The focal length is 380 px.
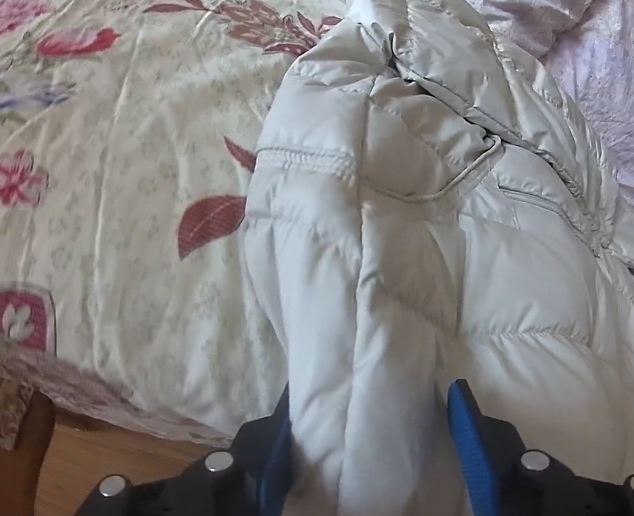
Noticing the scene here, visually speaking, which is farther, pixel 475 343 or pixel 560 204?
pixel 560 204

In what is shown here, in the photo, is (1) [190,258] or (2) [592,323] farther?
(2) [592,323]

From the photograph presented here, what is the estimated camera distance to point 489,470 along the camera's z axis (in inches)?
2.56

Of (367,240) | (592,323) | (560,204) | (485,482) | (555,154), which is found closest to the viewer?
(485,482)

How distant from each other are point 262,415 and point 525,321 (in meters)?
0.122

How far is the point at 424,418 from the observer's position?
97 mm

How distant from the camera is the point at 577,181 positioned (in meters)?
0.262

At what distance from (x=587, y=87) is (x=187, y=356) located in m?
0.681

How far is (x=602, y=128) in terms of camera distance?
50.1 cm

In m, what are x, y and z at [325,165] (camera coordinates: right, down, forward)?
(0.002, -0.032, 0.128)

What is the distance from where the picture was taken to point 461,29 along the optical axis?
0.784 feet

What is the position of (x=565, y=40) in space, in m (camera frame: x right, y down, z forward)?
(0.387, -0.383, 0.449)

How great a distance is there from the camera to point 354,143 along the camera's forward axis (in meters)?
0.141

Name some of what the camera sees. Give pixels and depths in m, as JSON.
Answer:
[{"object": "floral bedspread", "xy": [76, 143], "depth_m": 0.125}, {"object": "pale grey puffer jacket", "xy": [443, 218], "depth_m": 0.177}]

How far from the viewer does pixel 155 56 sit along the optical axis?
6.44 inches

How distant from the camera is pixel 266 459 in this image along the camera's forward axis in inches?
2.99

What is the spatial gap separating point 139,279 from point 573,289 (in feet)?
0.695

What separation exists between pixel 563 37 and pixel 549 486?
677 millimetres
